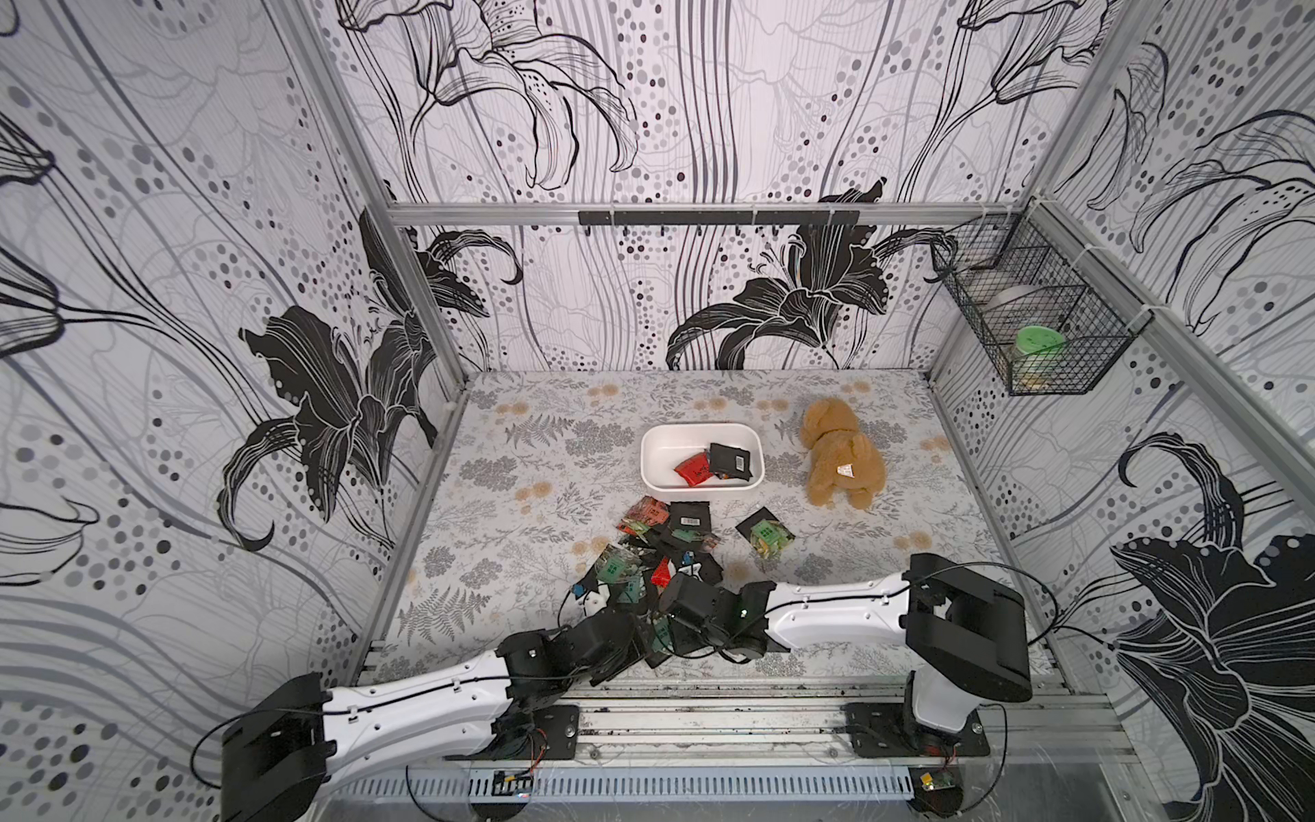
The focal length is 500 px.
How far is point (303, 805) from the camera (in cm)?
46.9
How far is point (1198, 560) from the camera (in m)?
0.642
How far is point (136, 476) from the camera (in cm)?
51.9
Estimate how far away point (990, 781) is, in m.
0.700
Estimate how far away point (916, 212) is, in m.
0.950
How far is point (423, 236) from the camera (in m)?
0.985
